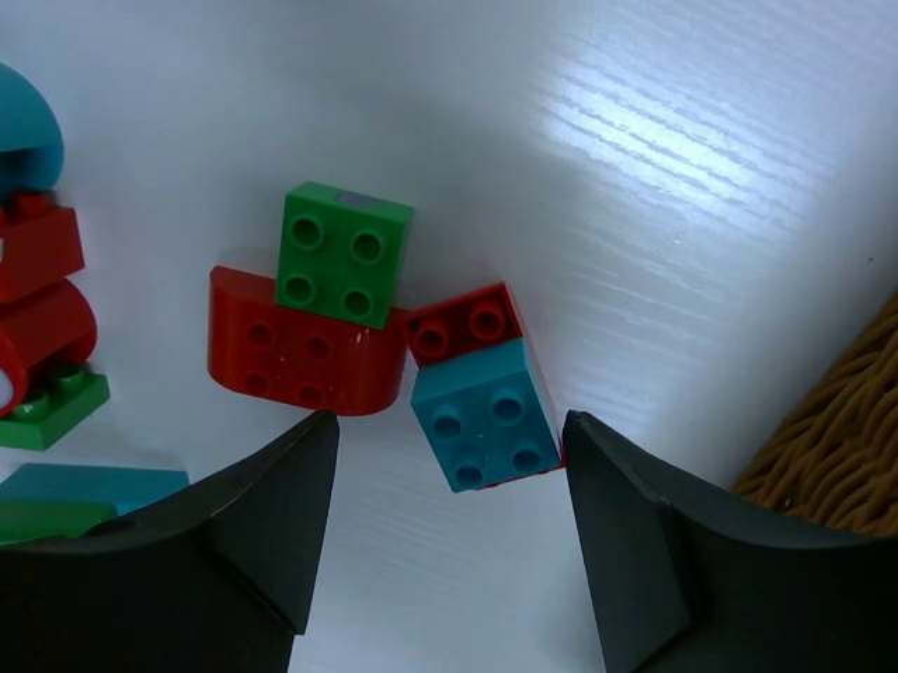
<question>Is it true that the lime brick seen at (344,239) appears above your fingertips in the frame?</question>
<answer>yes</answer>
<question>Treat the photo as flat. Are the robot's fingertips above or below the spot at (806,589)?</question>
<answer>above</answer>
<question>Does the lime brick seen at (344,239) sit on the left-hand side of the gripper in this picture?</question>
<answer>yes</answer>
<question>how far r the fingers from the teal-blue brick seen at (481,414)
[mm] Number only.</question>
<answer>13</answer>
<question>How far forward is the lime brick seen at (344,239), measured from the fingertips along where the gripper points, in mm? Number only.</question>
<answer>32</answer>
